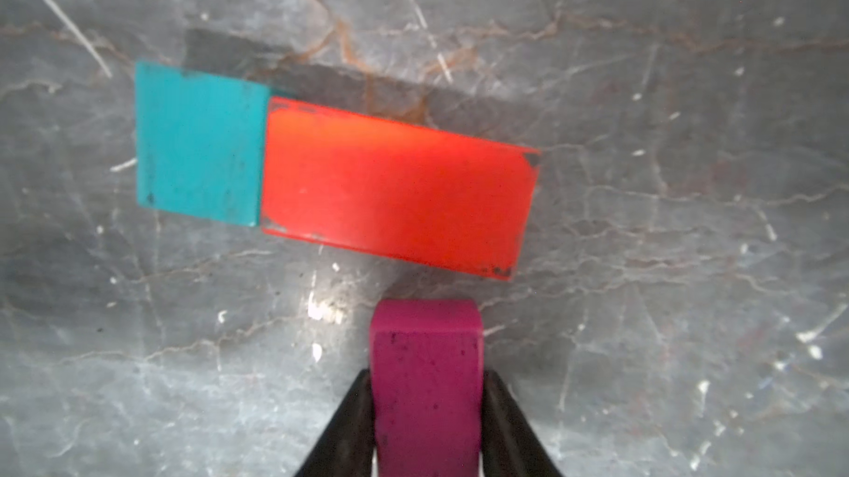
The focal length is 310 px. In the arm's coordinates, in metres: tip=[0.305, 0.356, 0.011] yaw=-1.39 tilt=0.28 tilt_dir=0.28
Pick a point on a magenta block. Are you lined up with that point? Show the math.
Magenta block: pixel (427, 385)
Going straight down, the gripper lands at: (433, 383)
Error right in the picture ≈ -0.001 m
Error up in the picture ≈ 0.010 m
Picture right, in the arm's axes = (cos(yaw), sin(yaw)) = (cos(-1.39), sin(-1.39)) = (0.180, -0.984)
Picture up, in the arm's axes = (-sin(yaw), cos(yaw)) = (0.984, 0.180)
Move = error right × picture right + error up × picture up = -0.001 × (0.180, -0.984) + 0.010 × (0.984, 0.180) = (0.010, 0.003) m
New position = tip + move = (0.305, 0.356) + (0.010, 0.003) = (0.315, 0.359) m
Length of the move = √(0.010² + 0.003²) = 0.010 m
Lined up (within 0.02 m)? 0.010 < 0.02, so yes
